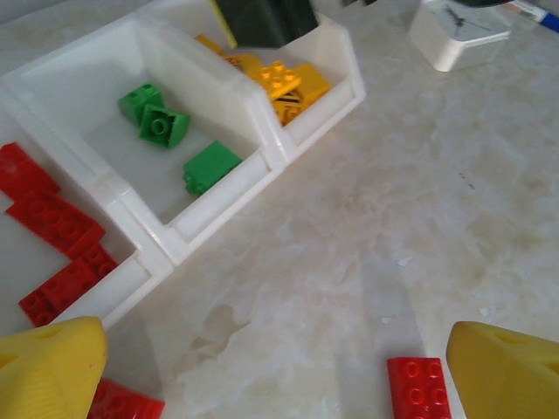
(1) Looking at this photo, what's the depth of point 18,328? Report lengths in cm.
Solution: 24.0
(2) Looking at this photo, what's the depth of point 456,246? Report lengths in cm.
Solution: 29.9
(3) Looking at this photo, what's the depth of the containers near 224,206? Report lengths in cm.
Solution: 26.0
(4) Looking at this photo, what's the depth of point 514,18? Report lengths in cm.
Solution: 46.8
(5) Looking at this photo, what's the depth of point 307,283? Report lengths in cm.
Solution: 27.4
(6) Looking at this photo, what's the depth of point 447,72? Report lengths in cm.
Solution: 40.6
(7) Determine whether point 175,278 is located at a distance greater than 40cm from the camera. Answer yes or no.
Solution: no
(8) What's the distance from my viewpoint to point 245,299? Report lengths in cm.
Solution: 26.5
